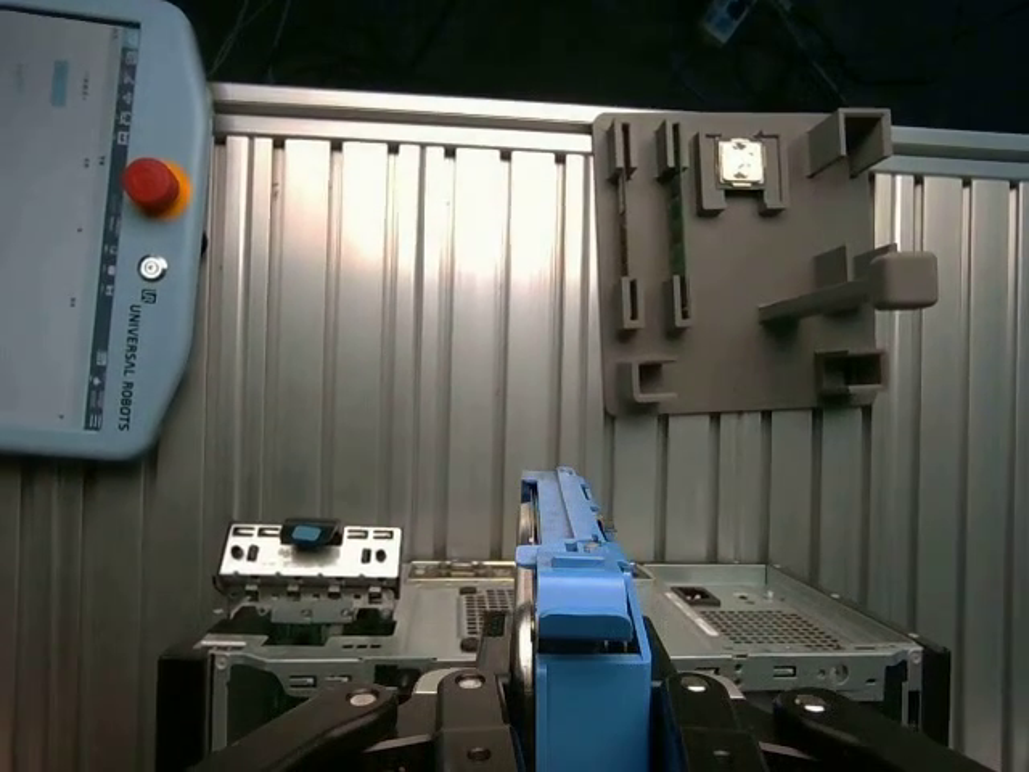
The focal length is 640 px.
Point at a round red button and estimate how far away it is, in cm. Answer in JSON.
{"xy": [148, 180], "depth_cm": 38.1}
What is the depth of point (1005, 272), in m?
0.485
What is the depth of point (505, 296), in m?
0.454
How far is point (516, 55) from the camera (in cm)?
124.3
